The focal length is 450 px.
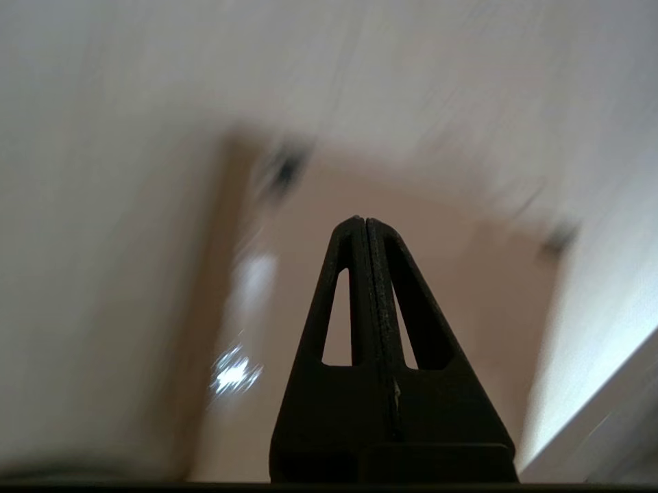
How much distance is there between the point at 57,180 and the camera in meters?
0.396

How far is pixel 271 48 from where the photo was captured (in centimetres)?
43.6

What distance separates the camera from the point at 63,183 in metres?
0.399

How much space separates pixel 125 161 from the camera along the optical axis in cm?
41.5

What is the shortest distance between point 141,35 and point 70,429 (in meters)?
0.403

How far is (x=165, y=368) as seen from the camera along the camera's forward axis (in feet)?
1.565

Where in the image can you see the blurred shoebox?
[469,288]

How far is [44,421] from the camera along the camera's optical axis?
450 millimetres

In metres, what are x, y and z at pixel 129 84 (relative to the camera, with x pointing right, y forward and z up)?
(-0.181, 0.400, 0.145)

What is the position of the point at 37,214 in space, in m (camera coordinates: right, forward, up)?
(-0.264, 0.397, 0.028)

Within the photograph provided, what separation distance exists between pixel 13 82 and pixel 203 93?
0.501 feet

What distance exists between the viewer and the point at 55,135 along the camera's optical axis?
1.264ft

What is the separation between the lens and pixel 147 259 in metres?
0.444

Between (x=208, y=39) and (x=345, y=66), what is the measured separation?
0.430 feet

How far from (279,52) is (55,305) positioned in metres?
0.327
